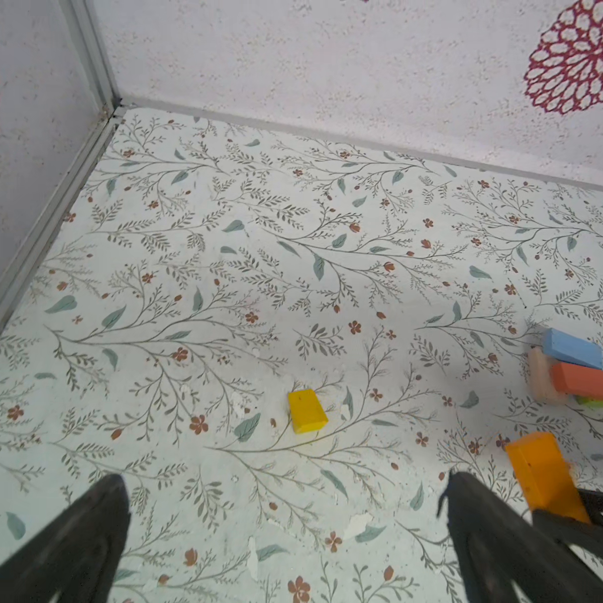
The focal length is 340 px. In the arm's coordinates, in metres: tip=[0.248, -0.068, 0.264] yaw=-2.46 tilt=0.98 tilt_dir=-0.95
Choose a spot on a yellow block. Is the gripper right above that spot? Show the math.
Yellow block: at (307, 413)
Going straight down, the gripper lands at: (261, 499)
Gap right in the picture ≈ 0.042 m
Gap up in the picture ≈ 0.069 m
Picture right, in the arm's axes = (cos(yaw), sin(yaw)) = (cos(-2.46), sin(-2.46)) = (-0.777, -0.630)
Picture up, in the arm's axes = (-sin(yaw), cos(yaw)) = (0.630, -0.777)
Move = gap right · picture right + gap up · picture up = 0.042 · (-0.777, -0.630) + 0.069 · (0.630, -0.777) = (0.011, -0.080) m
Goal = tip + move = (0.248, -0.068) + (0.011, -0.080) = (0.259, -0.148) m
Length of the move = √(0.011² + (-0.080)²) = 0.081 m
Lined up (within 0.02 m)? 0.081 ≥ 0.02, so no
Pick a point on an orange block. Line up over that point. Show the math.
Orange block: at (535, 457)
Going straight down, the gripper lands at: (261, 499)
Gap right in the picture ≈ 0.170 m
Gap up in the picture ≈ 0.019 m
Picture right, in the arm's axes = (cos(yaw), sin(yaw)) = (cos(-2.46), sin(-2.46)) = (-0.777, -0.630)
Picture up, in the arm's axes = (-sin(yaw), cos(yaw)) = (0.630, -0.777)
Move = gap right · picture right + gap up · picture up = 0.170 · (-0.777, -0.630) + 0.019 · (0.630, -0.777) = (-0.120, -0.122) m
Goal = tip + move = (0.248, -0.068) + (-0.120, -0.122) = (0.128, -0.190) m
Length of the move = √((-0.120)² + (-0.122)²) = 0.171 m
Already lined up (within 0.02 m)? 0.171 ≥ 0.02, so no
